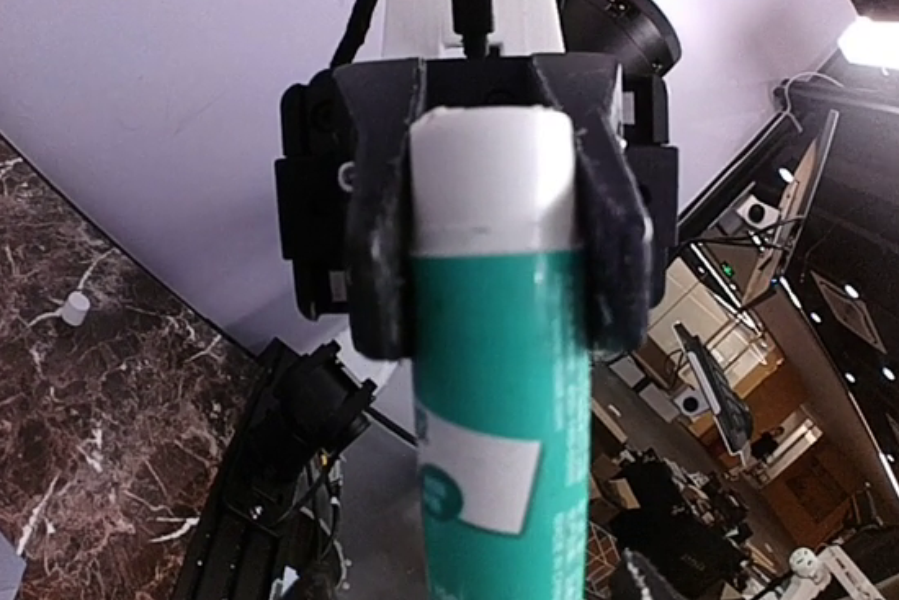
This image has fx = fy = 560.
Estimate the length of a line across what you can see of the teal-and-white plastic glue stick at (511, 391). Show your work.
Real span ≈ 2.2 cm
Endpoints: (416, 393), (589, 391)
Apparent span = √((589 - 416)² + (393 - 391)²) = 173 px
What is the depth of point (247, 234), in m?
0.667
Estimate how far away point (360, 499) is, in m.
0.603
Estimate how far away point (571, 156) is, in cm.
6.9
